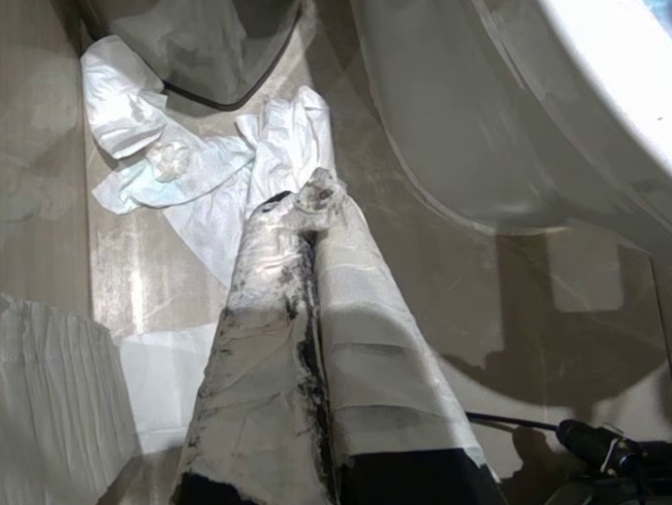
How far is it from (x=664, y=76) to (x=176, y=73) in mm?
516

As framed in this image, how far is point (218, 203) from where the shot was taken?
70.2 cm

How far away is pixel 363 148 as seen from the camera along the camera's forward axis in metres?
0.740

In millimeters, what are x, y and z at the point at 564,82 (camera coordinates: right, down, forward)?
(78, -59, 229)

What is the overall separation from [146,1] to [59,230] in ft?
0.778

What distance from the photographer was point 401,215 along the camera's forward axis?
73.3cm

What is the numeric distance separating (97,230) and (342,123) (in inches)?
12.19

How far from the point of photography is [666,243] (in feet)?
0.849

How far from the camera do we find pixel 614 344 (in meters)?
0.734

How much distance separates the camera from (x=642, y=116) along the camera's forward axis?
21.8 centimetres

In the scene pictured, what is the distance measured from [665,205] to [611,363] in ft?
1.805

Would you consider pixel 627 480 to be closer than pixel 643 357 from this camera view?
Yes

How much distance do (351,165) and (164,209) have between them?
22.1 centimetres

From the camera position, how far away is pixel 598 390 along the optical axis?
72.4 cm

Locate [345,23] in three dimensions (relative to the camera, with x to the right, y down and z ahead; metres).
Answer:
(0.010, -0.273, 0.757)

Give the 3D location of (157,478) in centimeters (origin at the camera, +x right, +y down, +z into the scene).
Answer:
(-19.3, 24.4, 66.1)

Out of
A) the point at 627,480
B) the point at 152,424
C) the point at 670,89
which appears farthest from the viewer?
the point at 152,424

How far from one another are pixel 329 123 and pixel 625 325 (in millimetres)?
395

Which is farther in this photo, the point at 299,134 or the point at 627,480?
the point at 299,134

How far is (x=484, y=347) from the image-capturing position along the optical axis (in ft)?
2.355

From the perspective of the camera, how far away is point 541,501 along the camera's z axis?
702 millimetres

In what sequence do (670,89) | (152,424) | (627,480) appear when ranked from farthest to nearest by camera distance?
(152,424) → (627,480) → (670,89)

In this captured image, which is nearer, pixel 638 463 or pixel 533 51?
pixel 533 51
